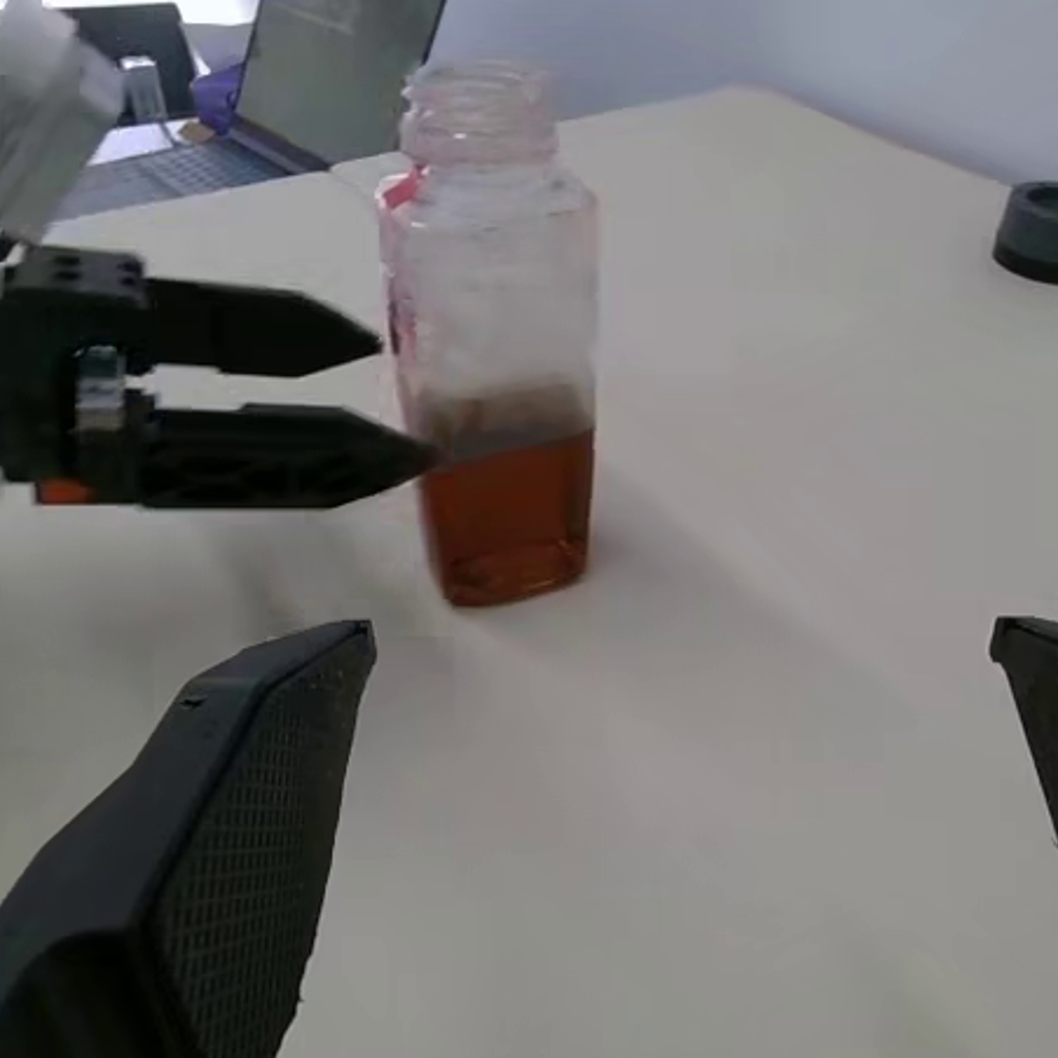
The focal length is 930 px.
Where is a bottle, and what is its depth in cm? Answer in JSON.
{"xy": [488, 223], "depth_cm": 23.4}
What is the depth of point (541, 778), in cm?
26.3
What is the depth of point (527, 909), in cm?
23.2
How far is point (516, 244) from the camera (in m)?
0.238
